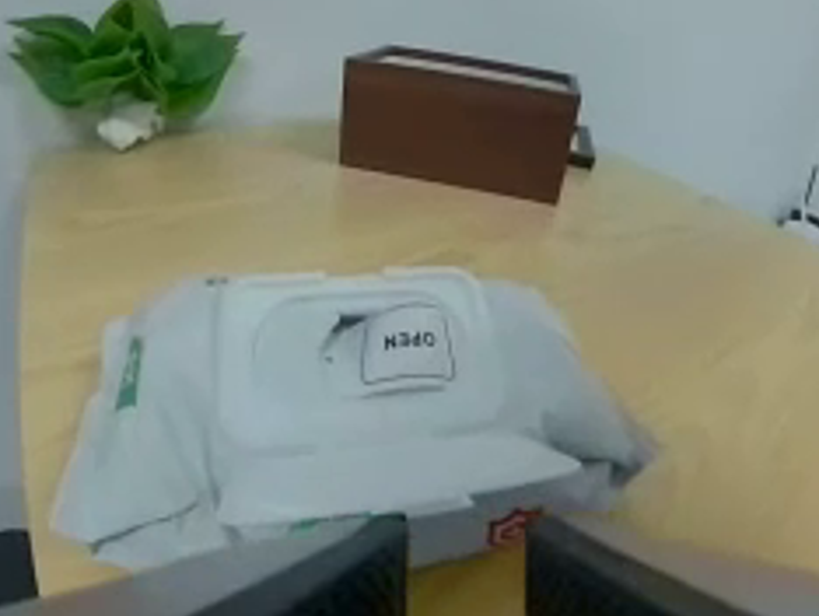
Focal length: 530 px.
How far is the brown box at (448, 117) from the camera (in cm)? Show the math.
True size ~ 19.7 cm
Opposite edges: (345, 99), (569, 140)
Apparent size = sqrt((569 - 345)**2 + (140 - 99)**2) = 228 px
Depth = focal length * true size / apparent size = 530 * 19.7 / 228 = 45.8 cm
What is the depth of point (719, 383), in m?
0.271
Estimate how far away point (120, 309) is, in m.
0.249
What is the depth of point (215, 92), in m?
0.500
